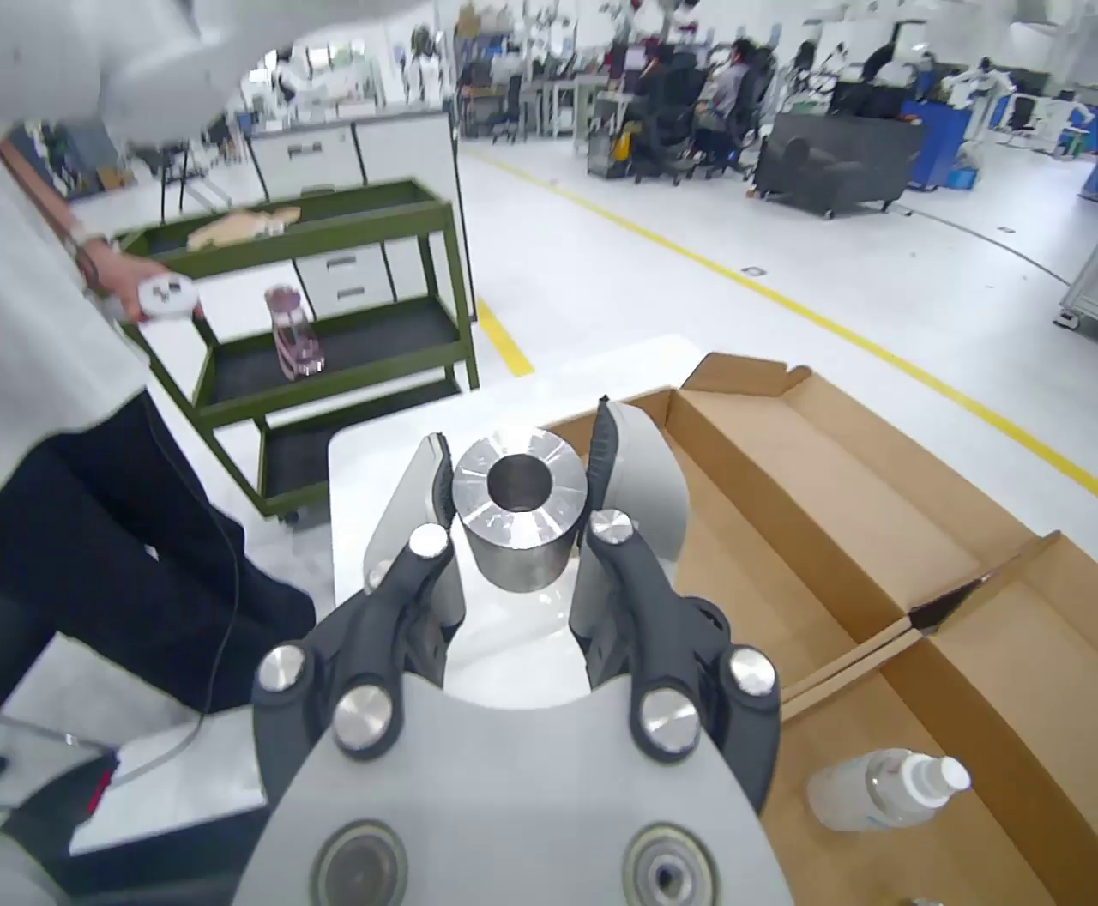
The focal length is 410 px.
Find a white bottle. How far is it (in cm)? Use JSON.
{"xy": [883, 784], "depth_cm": 19.9}
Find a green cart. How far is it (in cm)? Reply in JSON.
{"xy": [355, 342], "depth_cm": 111.2}
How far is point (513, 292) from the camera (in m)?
2.194
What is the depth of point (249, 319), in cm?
207.7
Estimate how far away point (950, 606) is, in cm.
27.0
